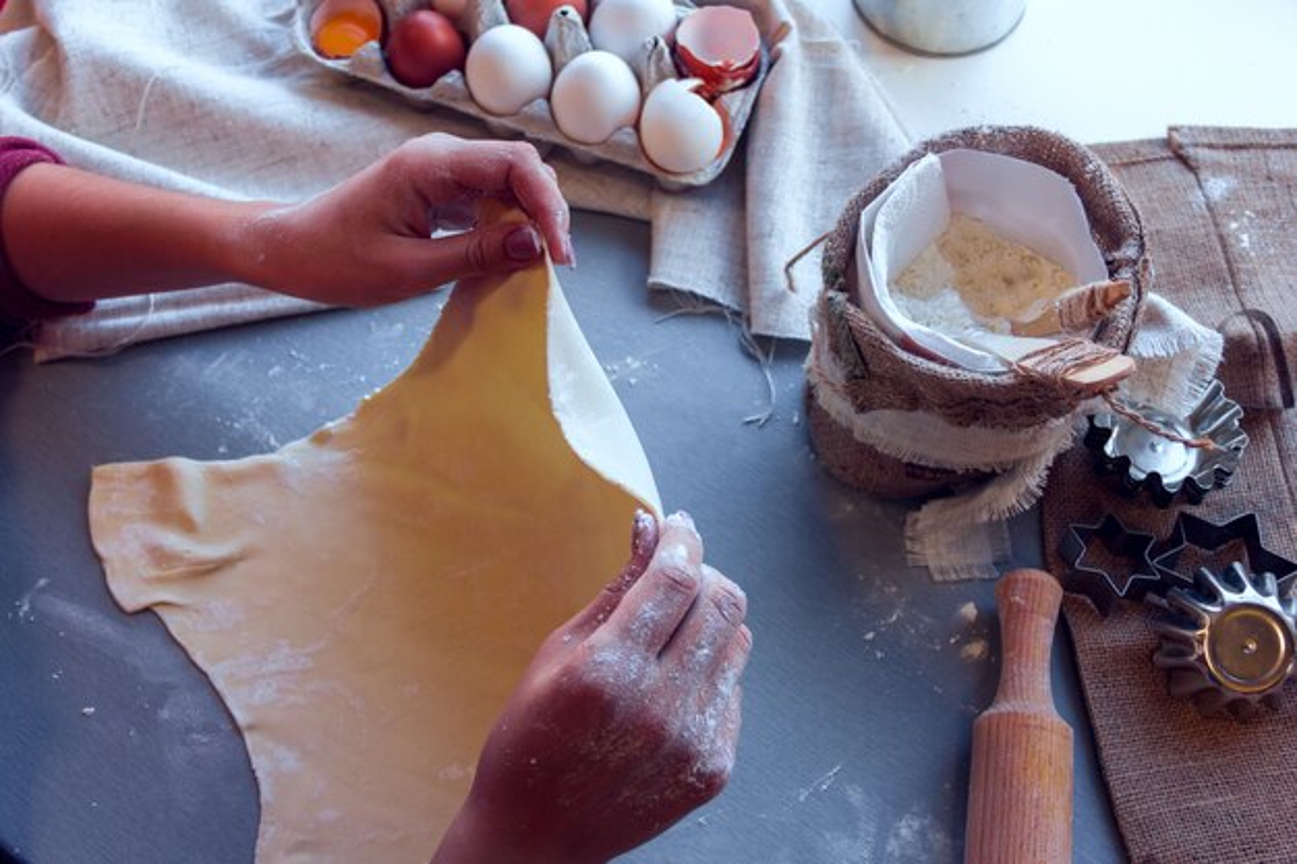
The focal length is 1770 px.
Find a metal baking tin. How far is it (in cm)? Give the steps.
Pixel: (1167, 454)
Edges: (1094, 458), (1246, 440)
Size in the image = sqrt((1246 - 1094)**2 + (458 - 440)**2) = 153 px
Real size ~ 8.8 cm
Depth = focal length * real size / size in the image = 1770 * 8.8 / 153 = 101.8 cm
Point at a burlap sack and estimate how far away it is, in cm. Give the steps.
Pixel: (937, 380)
Edges: (829, 471), (1099, 164)
Size in the image = sqrt((1099 - 829)**2 + (471 - 164)**2) = 409 px
Real size ~ 21.5 cm
Depth = focal length * real size / size in the image = 1770 * 21.5 / 409 = 93.0 cm
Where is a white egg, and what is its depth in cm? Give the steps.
Pixel: (680, 127)
Edges: (664, 81), (697, 170)
Size in the image = sqrt((697 - 664)**2 + (170 - 81)**2) = 95 px
Real size ~ 5.9 cm
Depth = focal length * real size / size in the image = 1770 * 5.9 / 95 = 109.9 cm
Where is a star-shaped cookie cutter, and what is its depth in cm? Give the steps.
Pixel: (1105, 579)
Edges: (1059, 543), (1157, 583)
Size in the image = sqrt((1157 - 1059)**2 + (583 - 543)**2) = 106 px
Real size ~ 5.9 cm
Depth = focal length * real size / size in the image = 1770 * 5.9 / 106 = 98.5 cm
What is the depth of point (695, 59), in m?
1.13
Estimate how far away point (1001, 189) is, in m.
0.99
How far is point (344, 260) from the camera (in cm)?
95.7
